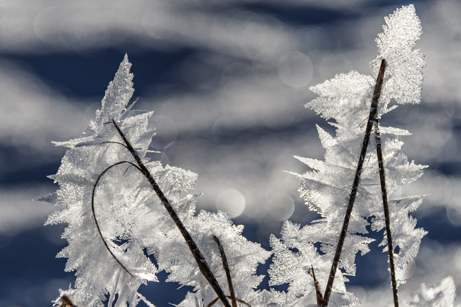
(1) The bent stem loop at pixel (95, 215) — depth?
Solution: 76 millimeters
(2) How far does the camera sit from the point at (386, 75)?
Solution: 72 millimeters
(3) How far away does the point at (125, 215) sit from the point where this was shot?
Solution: 78 millimeters
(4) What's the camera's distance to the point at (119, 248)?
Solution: 81 millimeters
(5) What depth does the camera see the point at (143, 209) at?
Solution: 78 millimeters
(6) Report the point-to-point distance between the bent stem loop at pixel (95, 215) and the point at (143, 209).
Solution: 10 millimeters
